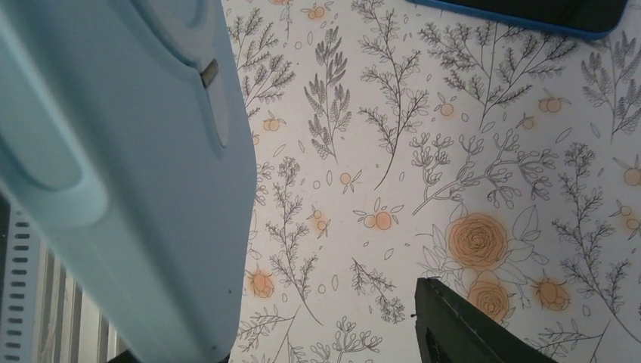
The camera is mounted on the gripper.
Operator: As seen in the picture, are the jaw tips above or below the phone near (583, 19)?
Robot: Below.
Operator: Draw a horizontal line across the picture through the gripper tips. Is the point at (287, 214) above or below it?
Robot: Above.
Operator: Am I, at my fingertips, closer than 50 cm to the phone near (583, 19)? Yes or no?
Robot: Yes.
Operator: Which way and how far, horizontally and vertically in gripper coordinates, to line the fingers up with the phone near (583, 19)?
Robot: Right 16.8 cm / up 7.9 cm.
